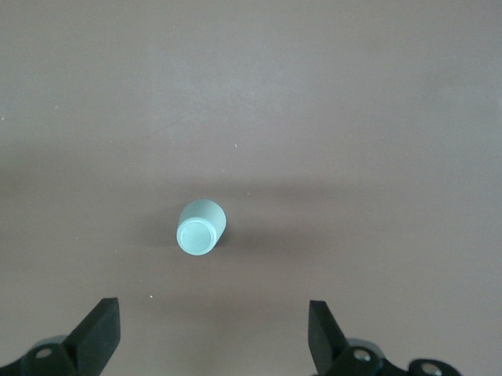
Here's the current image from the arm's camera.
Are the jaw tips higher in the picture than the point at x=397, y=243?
No.
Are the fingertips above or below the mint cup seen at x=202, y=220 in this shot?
In the shot, the fingertips are below the mint cup seen at x=202, y=220.
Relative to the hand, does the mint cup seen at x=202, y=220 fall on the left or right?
Going by the photo, left.
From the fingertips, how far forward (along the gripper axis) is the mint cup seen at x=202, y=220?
Close to 28.2 cm.
